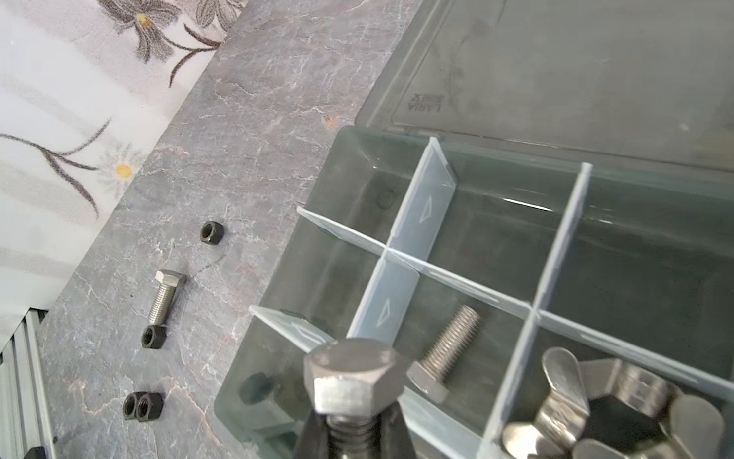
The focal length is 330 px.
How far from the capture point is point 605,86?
20.9 centimetres

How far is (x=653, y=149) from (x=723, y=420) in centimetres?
12.3

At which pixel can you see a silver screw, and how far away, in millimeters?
[355,384], 72 millimeters

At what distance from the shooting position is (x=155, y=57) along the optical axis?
0.463 metres

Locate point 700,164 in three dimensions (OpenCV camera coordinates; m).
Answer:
(0.167, -0.030, 0.175)

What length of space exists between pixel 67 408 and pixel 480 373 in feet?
1.482

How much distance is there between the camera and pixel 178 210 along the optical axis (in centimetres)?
38.6

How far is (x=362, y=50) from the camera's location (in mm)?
325

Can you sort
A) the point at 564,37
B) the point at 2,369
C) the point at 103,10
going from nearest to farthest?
the point at 564,37, the point at 103,10, the point at 2,369

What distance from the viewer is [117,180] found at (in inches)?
19.31

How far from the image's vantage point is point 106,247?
438 mm

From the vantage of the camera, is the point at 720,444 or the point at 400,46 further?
the point at 400,46

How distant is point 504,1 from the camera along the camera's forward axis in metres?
0.263

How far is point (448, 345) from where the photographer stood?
0.601ft

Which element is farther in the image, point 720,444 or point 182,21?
point 182,21

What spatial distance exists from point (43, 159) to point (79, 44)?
5.80 inches

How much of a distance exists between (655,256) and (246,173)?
32.9cm

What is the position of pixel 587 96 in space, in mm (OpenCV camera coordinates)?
(135, -76, 212)
